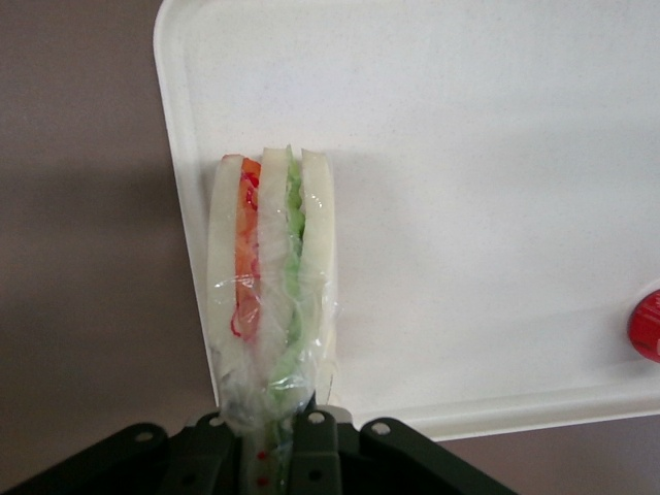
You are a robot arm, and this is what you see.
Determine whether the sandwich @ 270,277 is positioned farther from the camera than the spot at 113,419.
No

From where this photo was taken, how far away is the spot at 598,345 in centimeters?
26.1

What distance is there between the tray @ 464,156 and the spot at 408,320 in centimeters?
10.1

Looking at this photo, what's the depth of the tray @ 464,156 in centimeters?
21.7

